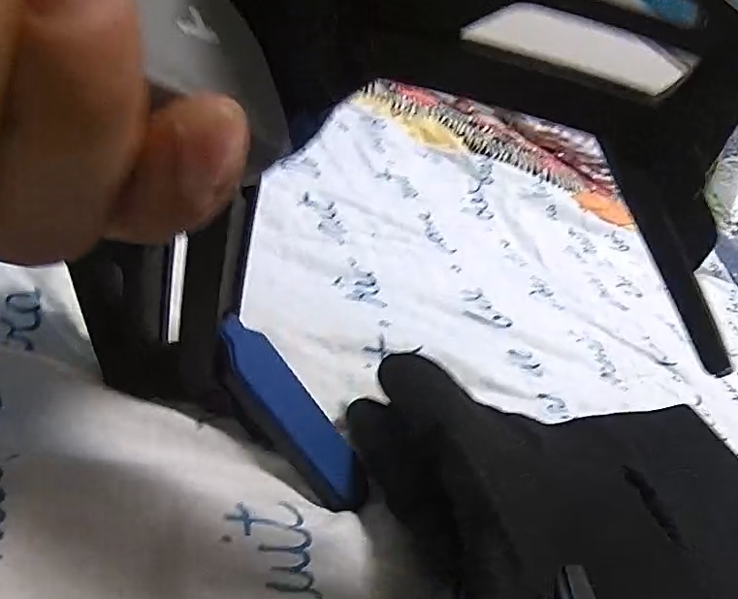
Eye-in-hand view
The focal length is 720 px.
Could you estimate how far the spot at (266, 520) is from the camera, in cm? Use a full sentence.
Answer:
The distance between the lens and the spot at (266, 520) is 17.5 centimetres.
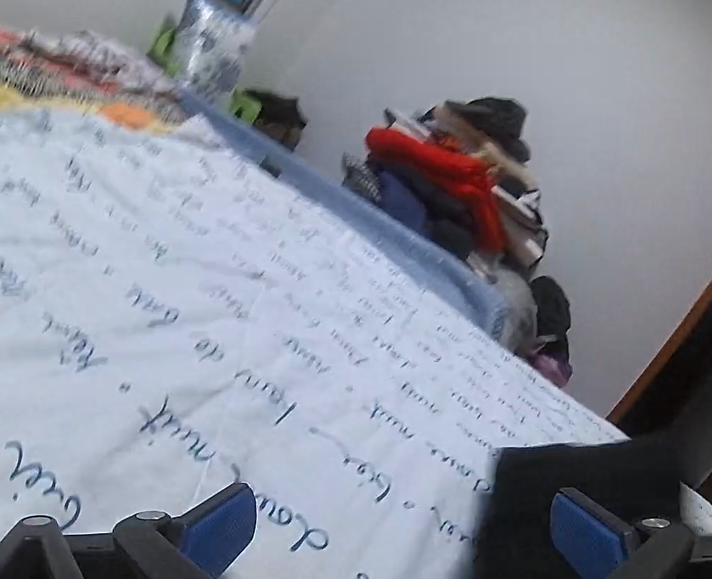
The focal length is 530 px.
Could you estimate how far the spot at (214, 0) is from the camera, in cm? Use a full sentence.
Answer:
The distance between the lens and the spot at (214, 0) is 236.5 centimetres.
